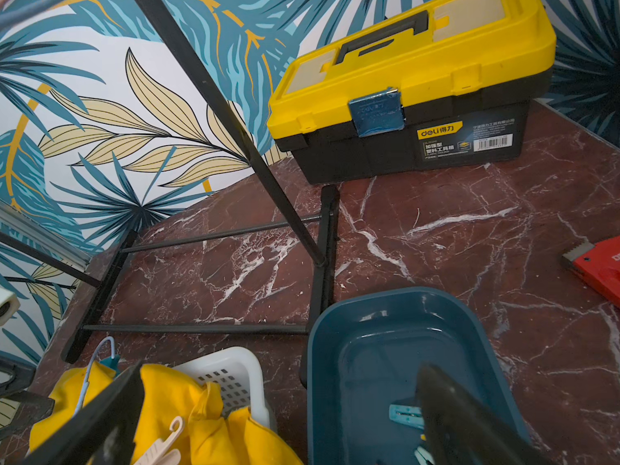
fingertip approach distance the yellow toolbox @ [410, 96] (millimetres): 318
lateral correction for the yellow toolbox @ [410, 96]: right
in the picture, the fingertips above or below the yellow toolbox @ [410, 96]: below
